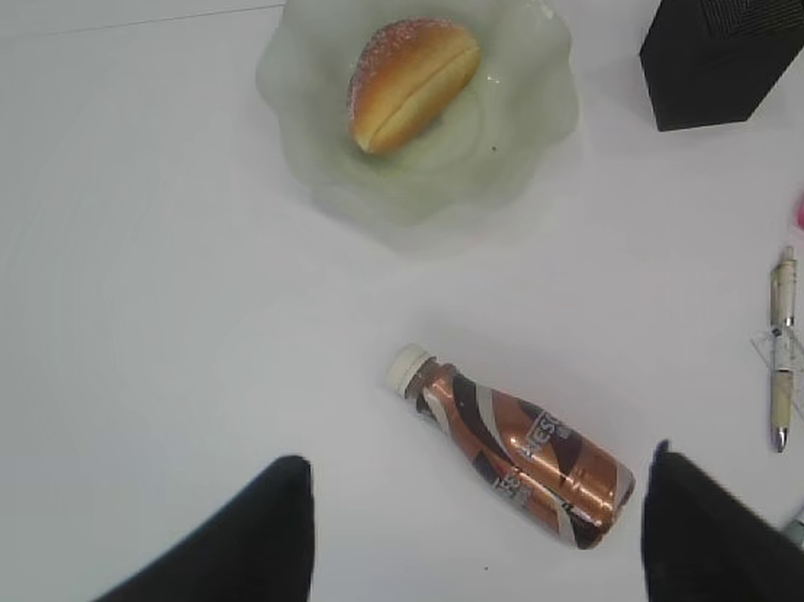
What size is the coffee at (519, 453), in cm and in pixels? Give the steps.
Actual span ≈ 16.3 cm
Endpoints: (392, 368), (618, 519)
Apparent span = √((618 − 392)² + (519 − 368)²) = 272 px
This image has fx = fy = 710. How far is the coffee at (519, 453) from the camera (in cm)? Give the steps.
Depth = focal length × actual span / apparent span = 710 × 16.3 / 272 = 42.5 cm
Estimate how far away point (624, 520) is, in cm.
46.5
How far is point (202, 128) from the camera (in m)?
0.530
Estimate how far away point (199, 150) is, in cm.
52.5
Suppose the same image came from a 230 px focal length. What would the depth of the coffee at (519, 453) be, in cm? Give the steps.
Depth = focal length × actual span / apparent span = 230 × 16.3 / 272 = 13.8 cm
